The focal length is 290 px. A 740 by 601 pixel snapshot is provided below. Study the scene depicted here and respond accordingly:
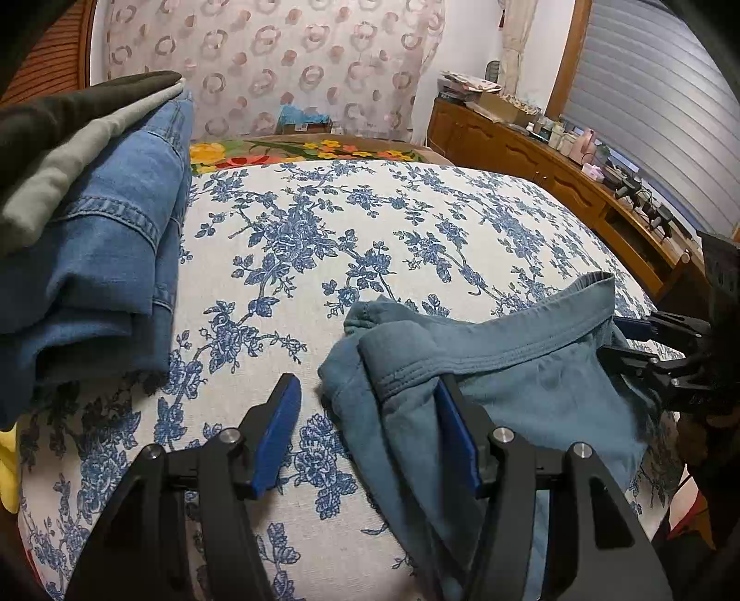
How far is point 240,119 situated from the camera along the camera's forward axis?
1.425m

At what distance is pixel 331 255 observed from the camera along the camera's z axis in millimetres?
189

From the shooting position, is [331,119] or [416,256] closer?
[416,256]

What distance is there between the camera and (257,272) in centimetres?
16.8

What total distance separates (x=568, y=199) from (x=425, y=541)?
1496mm

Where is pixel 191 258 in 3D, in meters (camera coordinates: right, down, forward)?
(-0.122, -0.033, 0.167)

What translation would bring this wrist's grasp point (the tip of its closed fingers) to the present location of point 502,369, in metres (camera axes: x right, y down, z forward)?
(0.070, -0.003, 0.002)

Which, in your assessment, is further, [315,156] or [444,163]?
[444,163]

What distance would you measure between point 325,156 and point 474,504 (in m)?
1.157

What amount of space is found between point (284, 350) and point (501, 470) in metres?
0.112

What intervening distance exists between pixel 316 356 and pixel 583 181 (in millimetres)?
1449

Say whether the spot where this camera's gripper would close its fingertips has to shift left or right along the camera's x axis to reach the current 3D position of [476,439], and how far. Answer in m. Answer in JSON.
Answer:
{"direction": "right", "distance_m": 0.032}

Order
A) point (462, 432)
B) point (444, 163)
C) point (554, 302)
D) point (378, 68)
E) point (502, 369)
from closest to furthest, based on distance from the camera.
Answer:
point (462, 432), point (502, 369), point (554, 302), point (444, 163), point (378, 68)

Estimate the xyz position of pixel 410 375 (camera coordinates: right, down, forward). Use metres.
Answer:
(0.017, 0.027, 0.111)

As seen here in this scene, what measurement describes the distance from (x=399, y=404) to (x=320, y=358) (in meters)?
0.050

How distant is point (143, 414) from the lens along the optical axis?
9.7 cm

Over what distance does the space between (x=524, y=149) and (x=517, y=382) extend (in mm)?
1611

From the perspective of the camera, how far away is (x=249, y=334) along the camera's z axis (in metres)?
0.139

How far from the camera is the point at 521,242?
0.843 ft

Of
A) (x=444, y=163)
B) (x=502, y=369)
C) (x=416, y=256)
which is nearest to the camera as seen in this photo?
(x=502, y=369)

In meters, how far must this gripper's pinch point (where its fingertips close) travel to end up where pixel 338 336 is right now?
0.031

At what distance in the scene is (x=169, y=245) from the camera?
134mm

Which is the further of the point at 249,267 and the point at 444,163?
the point at 444,163

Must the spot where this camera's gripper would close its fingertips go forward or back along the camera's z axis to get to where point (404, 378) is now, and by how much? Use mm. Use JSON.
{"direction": "back", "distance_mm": 20}

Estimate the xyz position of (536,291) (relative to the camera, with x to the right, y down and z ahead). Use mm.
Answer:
(140, -13, 207)

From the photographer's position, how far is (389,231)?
22.0 cm

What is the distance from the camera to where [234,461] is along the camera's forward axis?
65 millimetres
